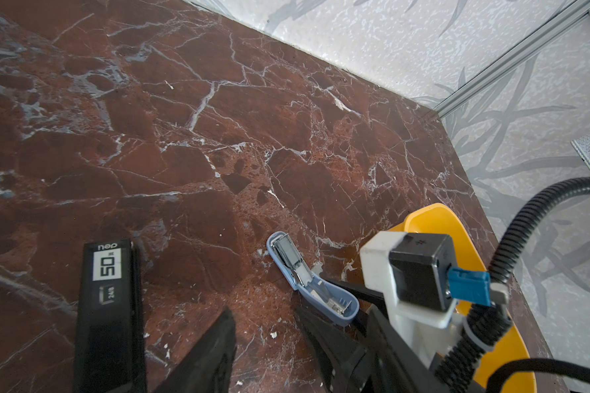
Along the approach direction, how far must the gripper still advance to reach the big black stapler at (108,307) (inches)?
approximately 1.1 inches
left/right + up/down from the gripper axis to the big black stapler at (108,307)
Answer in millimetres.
110 millimetres to the left, then 25 millimetres down
